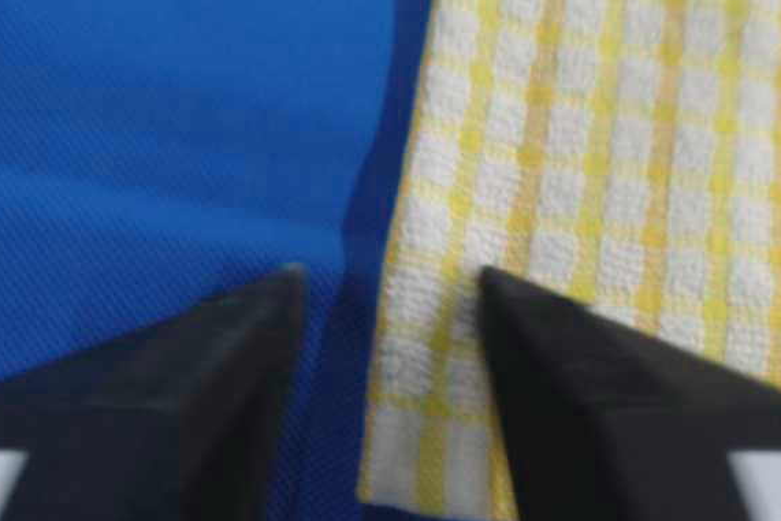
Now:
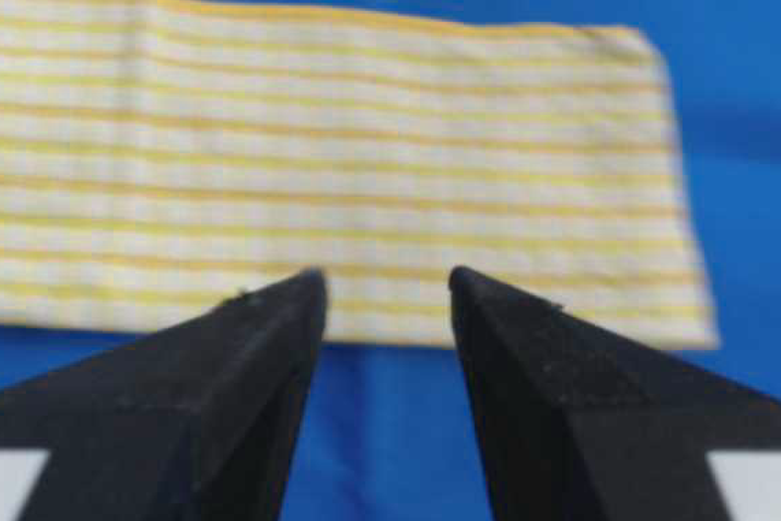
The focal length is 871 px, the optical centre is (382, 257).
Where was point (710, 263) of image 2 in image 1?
out of view
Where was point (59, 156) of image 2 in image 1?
out of view
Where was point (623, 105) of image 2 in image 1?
out of view
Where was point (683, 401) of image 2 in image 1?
on the gripper
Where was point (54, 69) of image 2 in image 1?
out of view
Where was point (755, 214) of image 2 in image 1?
out of view
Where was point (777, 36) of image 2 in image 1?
out of view
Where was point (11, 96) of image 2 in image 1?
out of view
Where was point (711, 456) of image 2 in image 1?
on the gripper
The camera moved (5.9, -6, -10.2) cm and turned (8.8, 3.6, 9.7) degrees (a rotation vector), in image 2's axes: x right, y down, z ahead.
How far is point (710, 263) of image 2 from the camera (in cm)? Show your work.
Same point in image 1: out of view, so can't triangulate
Depth by eye: about 32.9 cm
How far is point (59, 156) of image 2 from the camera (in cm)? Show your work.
Same point in image 1: out of view, so can't triangulate
Depth by eye: about 30.8 cm
